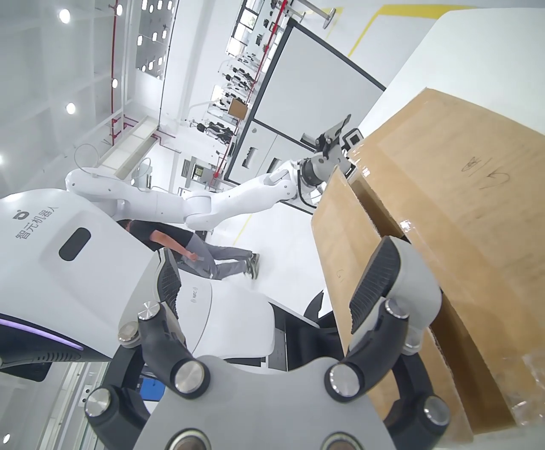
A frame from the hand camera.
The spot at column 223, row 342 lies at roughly 410 mm from the camera.
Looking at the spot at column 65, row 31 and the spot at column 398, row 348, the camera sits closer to the spot at column 398, row 348.
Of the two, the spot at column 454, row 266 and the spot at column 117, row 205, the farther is the spot at column 117, row 205.
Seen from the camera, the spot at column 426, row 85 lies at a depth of 431 mm.
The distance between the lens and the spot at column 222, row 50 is 4376 mm.
